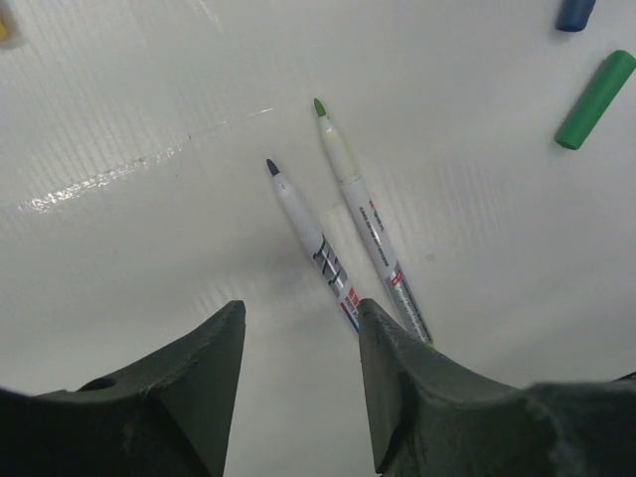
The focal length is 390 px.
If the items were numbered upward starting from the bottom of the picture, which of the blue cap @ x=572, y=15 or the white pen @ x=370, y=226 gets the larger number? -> The blue cap
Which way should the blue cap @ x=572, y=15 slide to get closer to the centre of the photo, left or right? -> Left
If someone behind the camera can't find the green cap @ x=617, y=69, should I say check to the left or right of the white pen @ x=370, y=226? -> Right
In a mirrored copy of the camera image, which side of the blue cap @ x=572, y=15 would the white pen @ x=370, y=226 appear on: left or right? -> Right
